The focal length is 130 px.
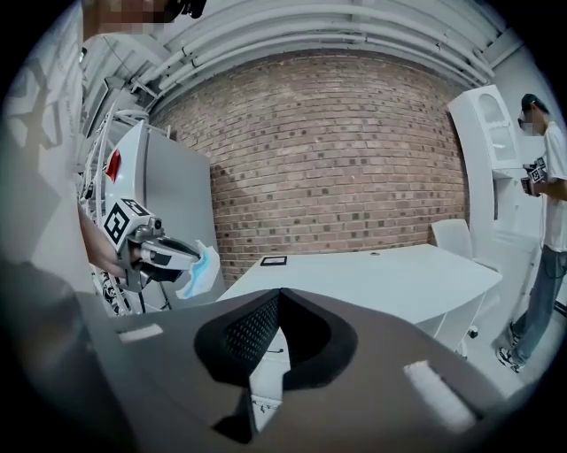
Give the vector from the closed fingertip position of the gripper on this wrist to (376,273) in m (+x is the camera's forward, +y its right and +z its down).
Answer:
(0.399, 0.429, 0.170)

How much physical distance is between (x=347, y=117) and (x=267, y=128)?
56.2cm

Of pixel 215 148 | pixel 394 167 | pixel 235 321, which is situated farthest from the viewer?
pixel 215 148

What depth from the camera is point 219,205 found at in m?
0.97

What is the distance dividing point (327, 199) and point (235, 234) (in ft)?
2.27

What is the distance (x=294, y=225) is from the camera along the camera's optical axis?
2.853 ft

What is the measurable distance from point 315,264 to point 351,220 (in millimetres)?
362

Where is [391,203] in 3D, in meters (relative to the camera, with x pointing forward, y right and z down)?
(0.727, 0.717, -0.138)

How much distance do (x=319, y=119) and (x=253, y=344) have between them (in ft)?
3.56

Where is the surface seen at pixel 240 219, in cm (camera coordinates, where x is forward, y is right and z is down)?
(94.3, -29.8, -3.1)

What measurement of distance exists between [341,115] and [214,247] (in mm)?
1288

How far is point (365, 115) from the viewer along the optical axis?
68.3 centimetres

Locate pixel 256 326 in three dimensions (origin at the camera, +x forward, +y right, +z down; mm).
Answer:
(70, -16, 64)

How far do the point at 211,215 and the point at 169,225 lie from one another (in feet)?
1.16

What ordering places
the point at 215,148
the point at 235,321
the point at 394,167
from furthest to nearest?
the point at 215,148, the point at 394,167, the point at 235,321

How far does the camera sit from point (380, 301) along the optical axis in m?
0.34

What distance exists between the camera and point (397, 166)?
2.257 ft

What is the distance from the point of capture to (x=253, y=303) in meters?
0.08

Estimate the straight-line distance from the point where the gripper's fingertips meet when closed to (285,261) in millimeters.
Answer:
682

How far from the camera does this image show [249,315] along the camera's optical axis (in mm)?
65

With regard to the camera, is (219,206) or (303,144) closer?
(303,144)

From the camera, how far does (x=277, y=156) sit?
0.84 meters

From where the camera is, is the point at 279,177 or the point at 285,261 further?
the point at 279,177

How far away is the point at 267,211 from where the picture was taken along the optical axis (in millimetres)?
895

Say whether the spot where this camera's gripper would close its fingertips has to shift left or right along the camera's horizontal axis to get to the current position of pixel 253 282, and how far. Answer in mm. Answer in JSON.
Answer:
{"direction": "left", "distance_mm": 119}

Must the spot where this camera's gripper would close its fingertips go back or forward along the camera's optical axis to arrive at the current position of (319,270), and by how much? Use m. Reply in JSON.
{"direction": "forward", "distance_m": 0.528}

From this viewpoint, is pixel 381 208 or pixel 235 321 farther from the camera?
pixel 381 208
